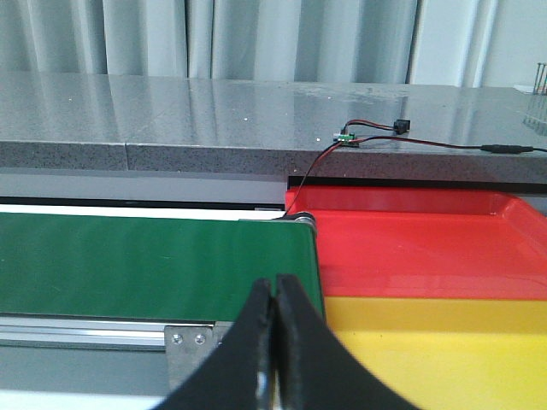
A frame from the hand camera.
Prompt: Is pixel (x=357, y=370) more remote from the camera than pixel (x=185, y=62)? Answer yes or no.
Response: no

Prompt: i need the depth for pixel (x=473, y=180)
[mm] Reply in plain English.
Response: From where the picture was taken, pixel (x=473, y=180) is about 572 mm away.

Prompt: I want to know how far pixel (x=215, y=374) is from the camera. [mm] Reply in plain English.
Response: Pixel (x=215, y=374) sits 70 mm from the camera.

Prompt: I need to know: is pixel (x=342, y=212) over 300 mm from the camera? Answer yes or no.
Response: yes

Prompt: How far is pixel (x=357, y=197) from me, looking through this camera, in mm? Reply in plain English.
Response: The camera is separated from pixel (x=357, y=197) by 593 mm.

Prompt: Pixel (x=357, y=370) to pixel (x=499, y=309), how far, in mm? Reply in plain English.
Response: From pixel (x=357, y=370) to pixel (x=499, y=309) it is 363 mm.

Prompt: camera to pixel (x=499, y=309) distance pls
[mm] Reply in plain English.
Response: From the lens, pixel (x=499, y=309) is about 374 mm away.

